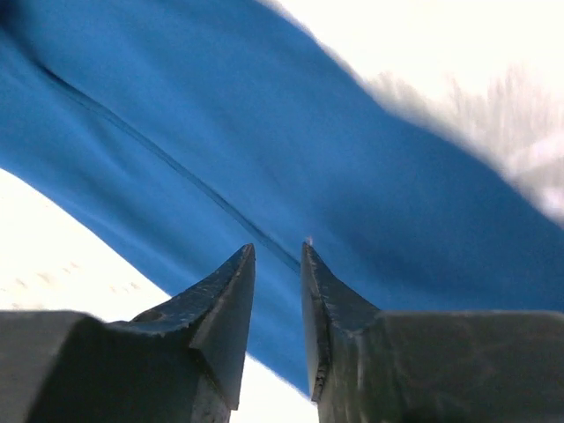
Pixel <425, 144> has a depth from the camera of 17.0 centimeters.
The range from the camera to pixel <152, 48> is 17.4 centimeters.
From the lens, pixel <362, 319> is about 7.3 centimeters away.
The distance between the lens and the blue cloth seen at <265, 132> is 18.2 centimeters.
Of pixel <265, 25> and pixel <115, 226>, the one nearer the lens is pixel <265, 25>.
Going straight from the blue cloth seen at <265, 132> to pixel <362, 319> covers 12.9 centimeters.
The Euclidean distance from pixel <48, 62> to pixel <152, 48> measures 6.9 centimeters.
